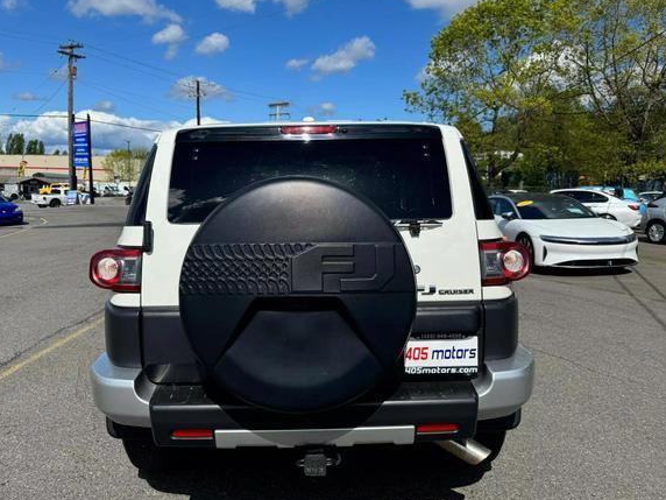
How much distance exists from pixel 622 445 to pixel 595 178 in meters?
35.7

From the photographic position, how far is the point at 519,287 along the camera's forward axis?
30.6ft

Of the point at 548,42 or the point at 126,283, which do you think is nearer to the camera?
the point at 126,283

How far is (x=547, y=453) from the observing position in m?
3.54

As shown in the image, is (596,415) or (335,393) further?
(596,415)

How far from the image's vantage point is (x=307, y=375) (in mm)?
2386

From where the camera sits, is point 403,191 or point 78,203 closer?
point 403,191

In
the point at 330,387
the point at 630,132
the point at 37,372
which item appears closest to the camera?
the point at 330,387

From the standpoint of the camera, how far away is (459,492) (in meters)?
3.12

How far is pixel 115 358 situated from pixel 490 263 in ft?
5.91

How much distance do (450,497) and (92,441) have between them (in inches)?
85.3

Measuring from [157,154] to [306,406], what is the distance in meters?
1.42

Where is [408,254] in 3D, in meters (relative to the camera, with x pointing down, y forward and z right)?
(0.02, 2.45, 0.30)

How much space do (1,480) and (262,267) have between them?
205 cm

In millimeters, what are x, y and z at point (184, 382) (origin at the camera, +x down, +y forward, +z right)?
(598, 2700, -669)

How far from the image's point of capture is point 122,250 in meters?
2.80

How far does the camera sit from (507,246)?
2.91 meters

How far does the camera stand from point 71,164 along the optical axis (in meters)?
56.6

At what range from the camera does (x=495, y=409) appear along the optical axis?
272 cm

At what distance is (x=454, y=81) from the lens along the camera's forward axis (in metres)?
35.6

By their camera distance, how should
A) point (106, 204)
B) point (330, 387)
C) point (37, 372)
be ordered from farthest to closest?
point (106, 204) > point (37, 372) > point (330, 387)

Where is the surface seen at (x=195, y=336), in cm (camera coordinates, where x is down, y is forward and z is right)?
(34, 238, -55)

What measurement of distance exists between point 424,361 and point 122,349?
1.38 m
